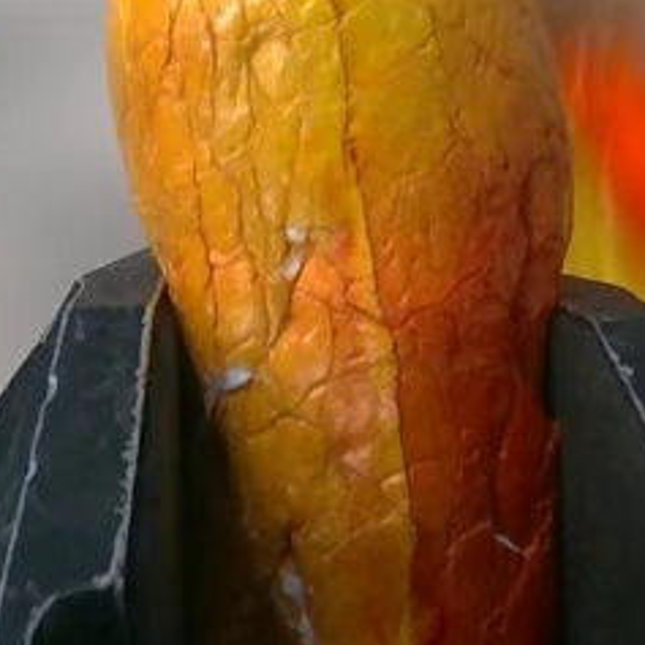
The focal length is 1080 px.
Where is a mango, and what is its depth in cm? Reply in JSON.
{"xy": [344, 227], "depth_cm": 7.3}
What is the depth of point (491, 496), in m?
0.07
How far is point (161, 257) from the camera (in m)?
0.08
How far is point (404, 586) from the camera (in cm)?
7.3
